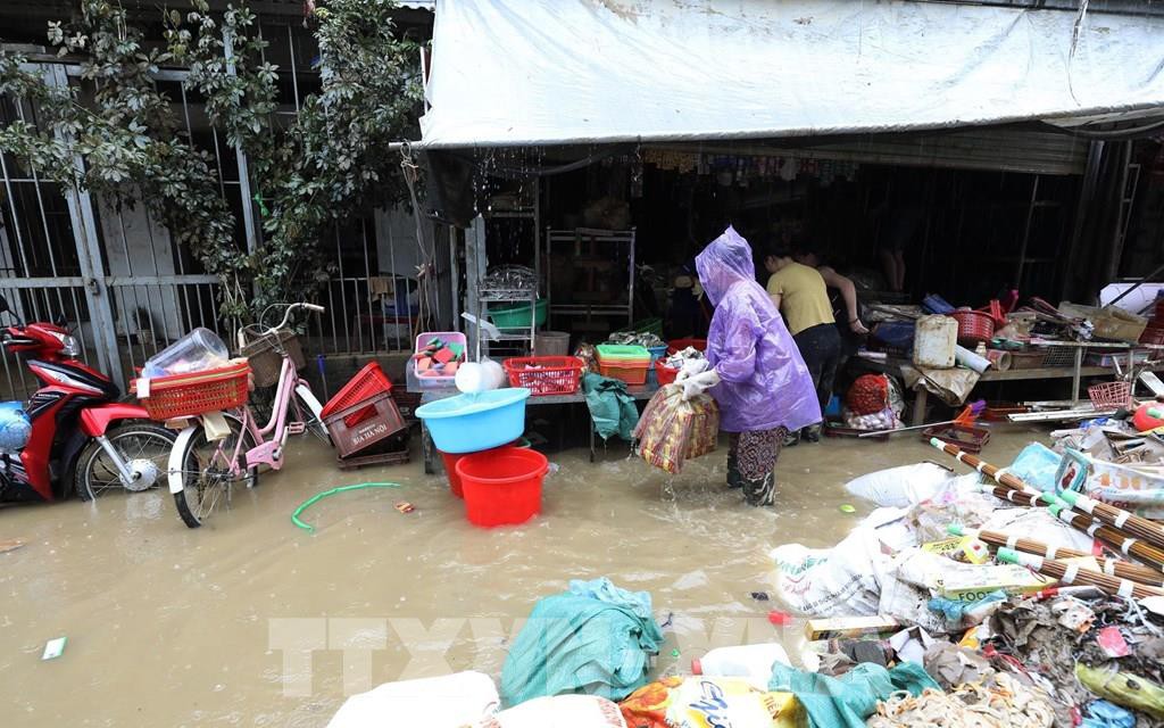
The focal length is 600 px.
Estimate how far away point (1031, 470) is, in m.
3.68
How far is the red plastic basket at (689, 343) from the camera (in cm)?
582.4
